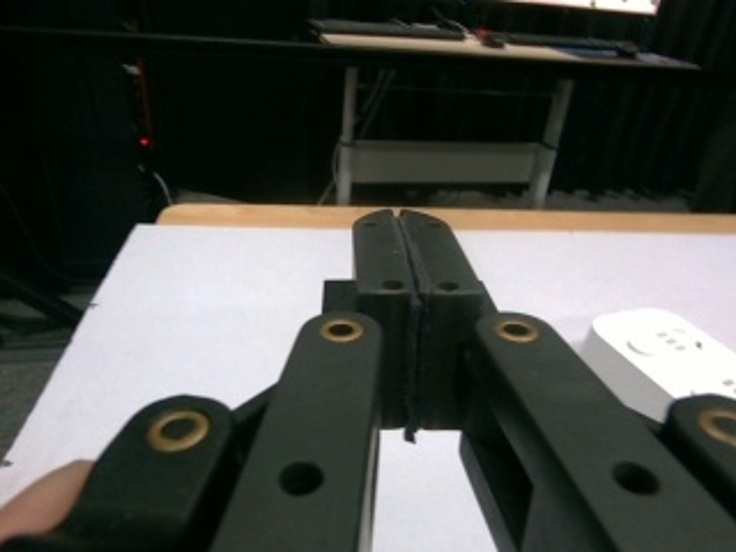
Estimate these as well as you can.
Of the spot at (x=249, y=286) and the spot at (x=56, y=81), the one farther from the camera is the spot at (x=56, y=81).
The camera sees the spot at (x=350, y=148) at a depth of 1.70m.
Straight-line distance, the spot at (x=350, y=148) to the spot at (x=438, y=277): 1.68m.
